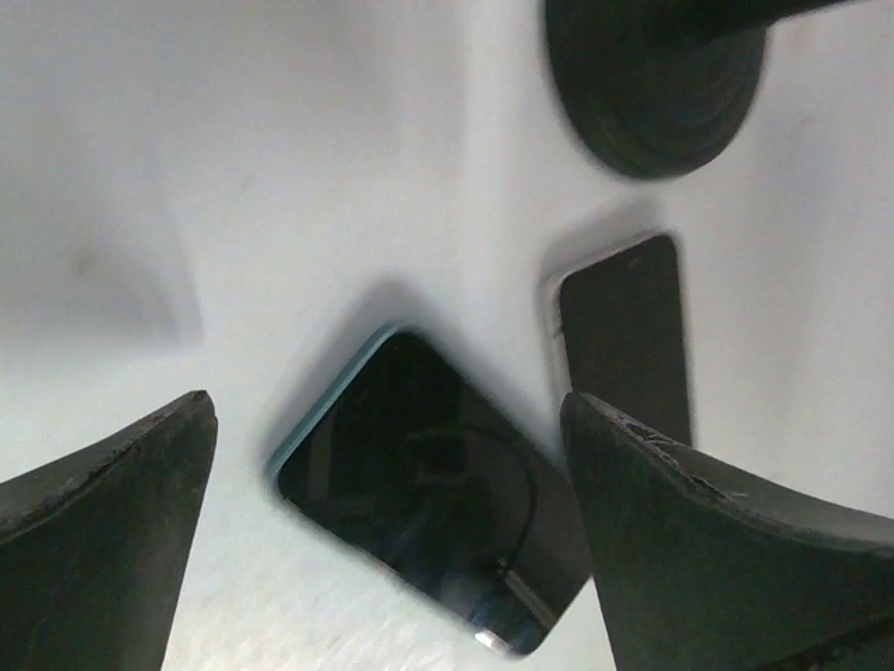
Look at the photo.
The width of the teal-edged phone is 0.065 m.
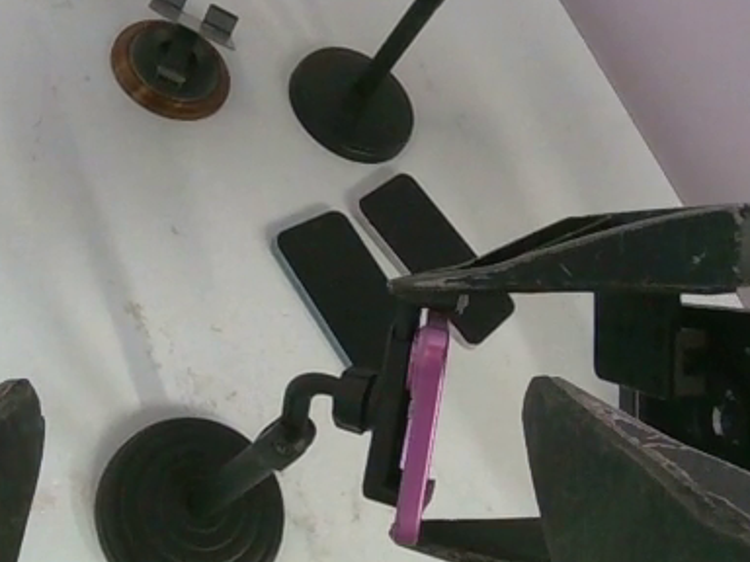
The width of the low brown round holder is 0.090 m.
